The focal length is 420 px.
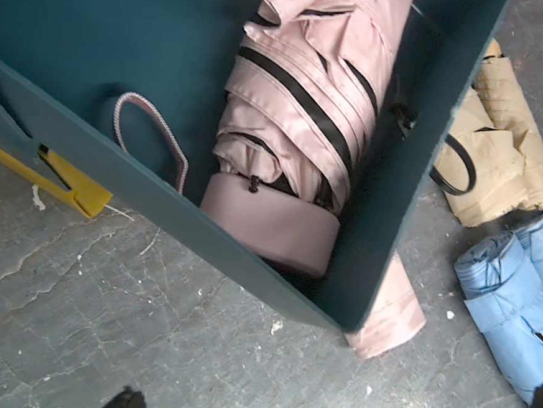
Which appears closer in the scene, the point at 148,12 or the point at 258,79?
the point at 258,79

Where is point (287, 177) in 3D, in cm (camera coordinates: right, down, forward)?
(0.7, -1.0, 16.1)

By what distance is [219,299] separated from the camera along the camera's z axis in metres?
0.324

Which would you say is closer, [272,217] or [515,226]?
[272,217]

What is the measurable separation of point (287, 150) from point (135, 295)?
0.648 feet

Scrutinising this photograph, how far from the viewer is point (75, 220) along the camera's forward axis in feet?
1.032

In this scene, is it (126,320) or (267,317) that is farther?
(267,317)

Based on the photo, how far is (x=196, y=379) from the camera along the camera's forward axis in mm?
311

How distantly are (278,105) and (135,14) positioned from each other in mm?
78

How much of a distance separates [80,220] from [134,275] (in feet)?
0.167

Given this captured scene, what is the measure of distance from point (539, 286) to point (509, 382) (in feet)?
0.283

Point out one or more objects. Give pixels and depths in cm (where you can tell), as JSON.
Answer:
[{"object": "drawer", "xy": [165, 211]}, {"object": "pink umbrella", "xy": [320, 81], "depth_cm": 15.8}]

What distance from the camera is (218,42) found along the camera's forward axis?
0.193 m

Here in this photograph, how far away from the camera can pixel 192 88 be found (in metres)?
0.187

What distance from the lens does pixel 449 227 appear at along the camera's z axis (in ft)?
1.264

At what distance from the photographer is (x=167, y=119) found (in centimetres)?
18.1

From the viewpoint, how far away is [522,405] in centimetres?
36.3

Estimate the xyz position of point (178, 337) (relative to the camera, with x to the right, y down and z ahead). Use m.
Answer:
(-0.062, 0.087, 0.314)
